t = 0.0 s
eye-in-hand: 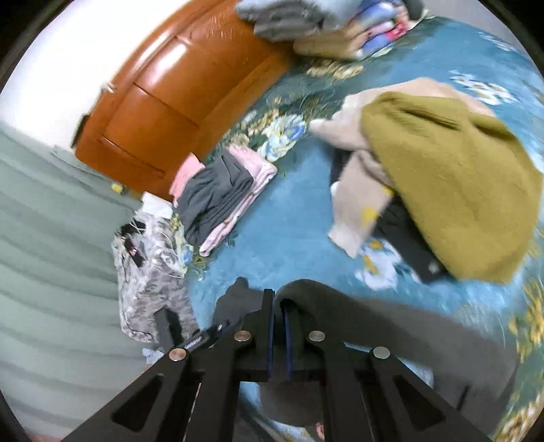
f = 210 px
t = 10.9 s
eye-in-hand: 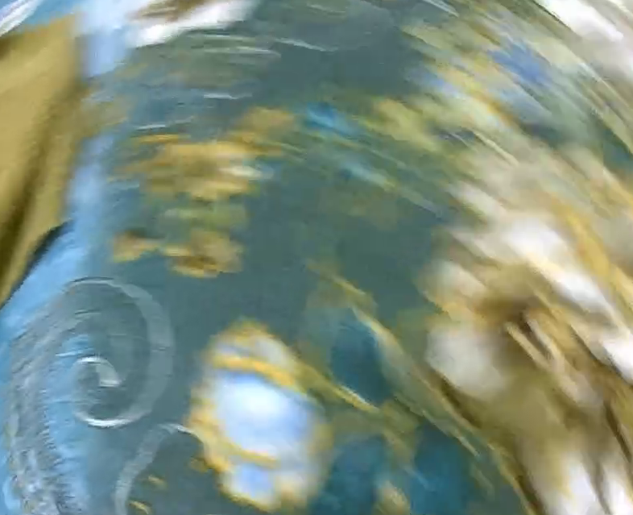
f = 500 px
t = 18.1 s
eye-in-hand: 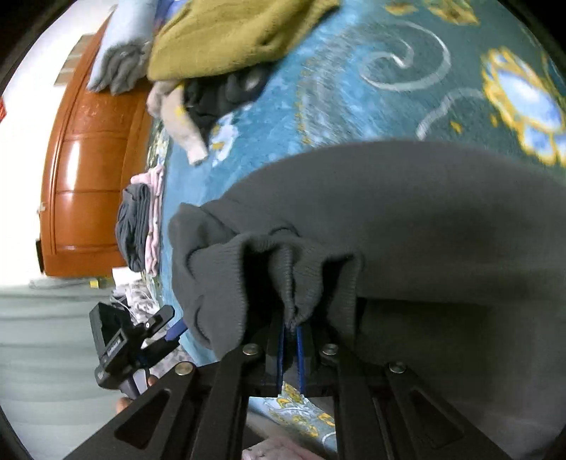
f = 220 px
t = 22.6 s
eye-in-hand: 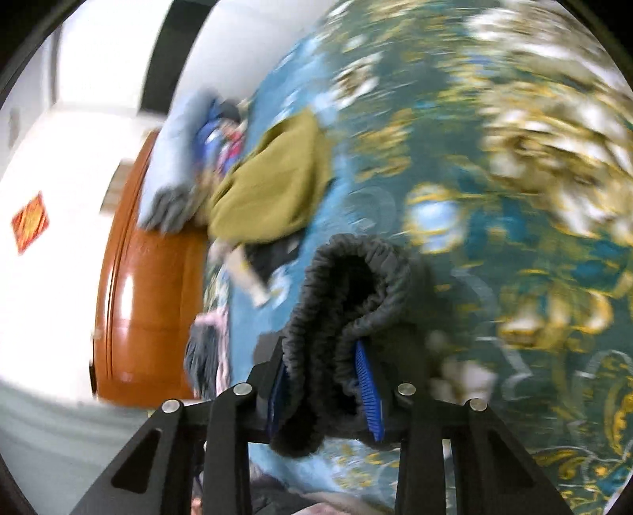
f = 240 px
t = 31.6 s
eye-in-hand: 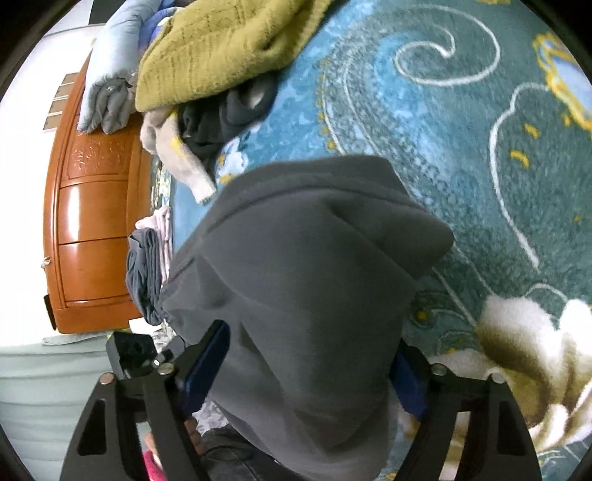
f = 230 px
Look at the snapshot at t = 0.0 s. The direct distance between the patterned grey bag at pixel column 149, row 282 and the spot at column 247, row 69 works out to 100.2 centimeters.
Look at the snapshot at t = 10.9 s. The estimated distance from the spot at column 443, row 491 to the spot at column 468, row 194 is 14.9 centimeters.
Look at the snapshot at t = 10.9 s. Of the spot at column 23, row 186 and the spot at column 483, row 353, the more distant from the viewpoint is the spot at column 23, row 186.
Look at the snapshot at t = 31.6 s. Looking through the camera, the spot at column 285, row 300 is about 7.6 centimeters away.
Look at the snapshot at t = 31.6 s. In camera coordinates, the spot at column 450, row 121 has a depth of 8.4 centimeters.
